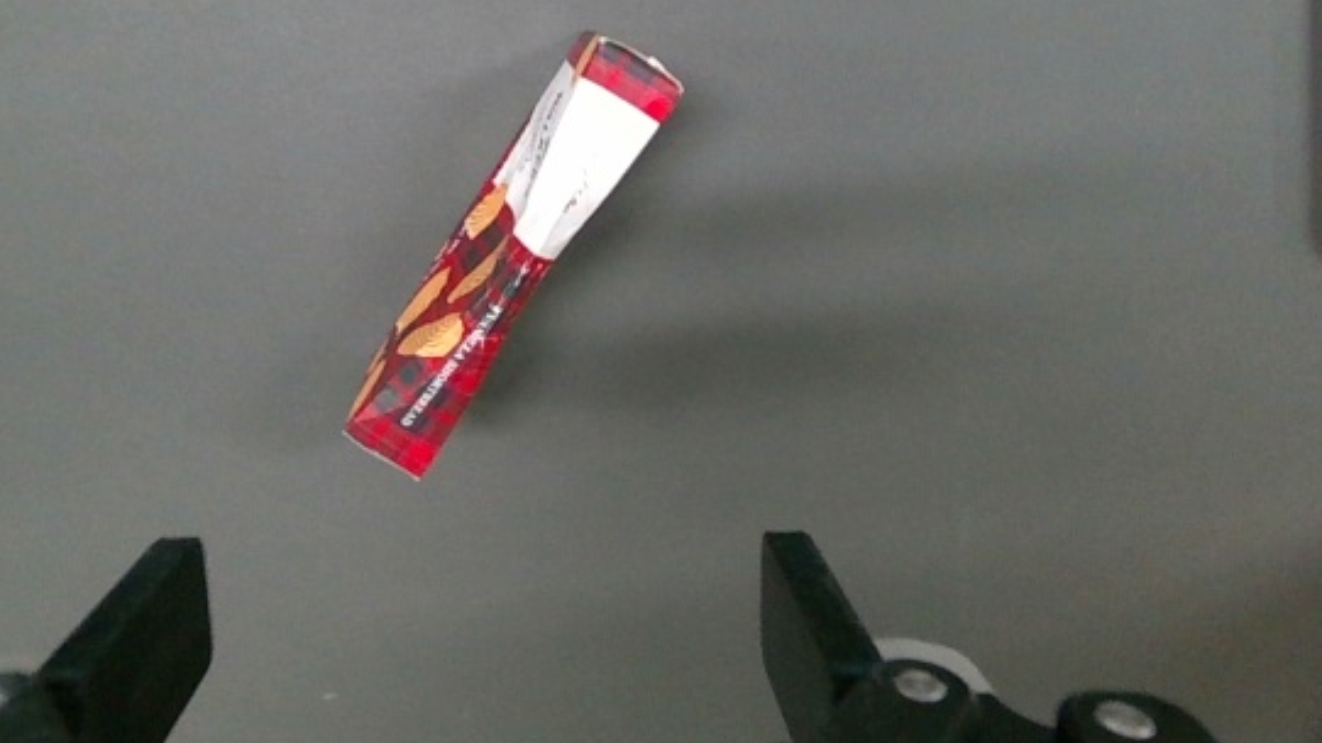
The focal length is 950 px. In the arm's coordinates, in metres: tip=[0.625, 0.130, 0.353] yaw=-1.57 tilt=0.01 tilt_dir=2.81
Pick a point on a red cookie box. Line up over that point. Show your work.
Red cookie box: at (516, 252)
Spot straight below the gripper: (517, 265)
Error right in the image ~ 0.000 m
Error up in the image ~ 0.004 m
Image right, in the arm's axes = (cos(yaw), sin(yaw)) = (cos(-1.57), sin(-1.57)) = (0.001, -1.000)
Image up, in the arm's axes = (-sin(yaw), cos(yaw)) = (1.000, 0.001)
Move = error right * image right + error up * image up = 0.000 * (0.001, -1.000) + 0.004 * (1.000, 0.001) = (0.004, 0.000) m
Goal = tip + move = (0.625, 0.130) + (0.004, 0.000) = (0.629, 0.130) m
Distance to move = sqrt(0.004**2 + 0.000**2) = 0.004 m
Lined up before moving (within 0.02 m)? 0.004 < 0.02, so yes
